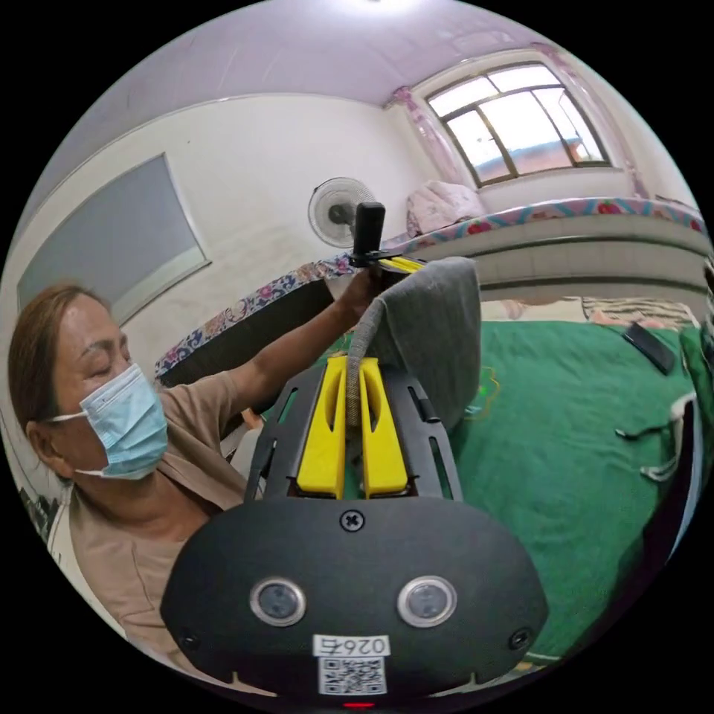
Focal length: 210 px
the spot at [512, 396] vs the spot at [517, 464] depth delta (feet) ... 0.4
the spot at [235, 346] distance from viewpoint (feet) ... 4.2
Euclidean distance the spot at [235, 346] to the spot at [545, 352] (feet) ... 5.3
